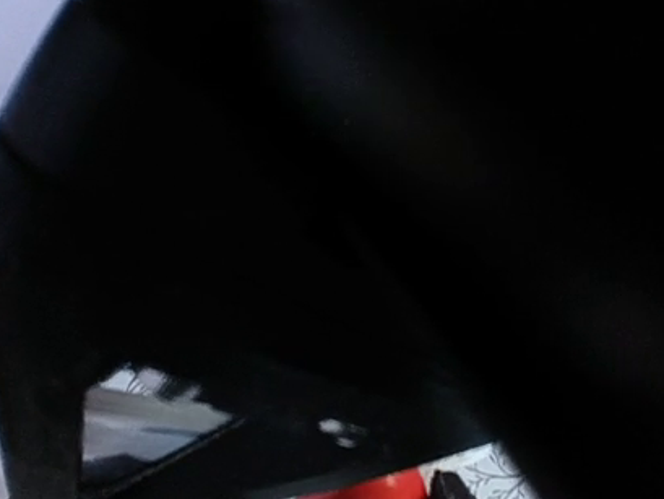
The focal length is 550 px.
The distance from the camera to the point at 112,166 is 0.036 m.
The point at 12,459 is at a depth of 0.057 m.
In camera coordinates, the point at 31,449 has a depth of 0.055 m.
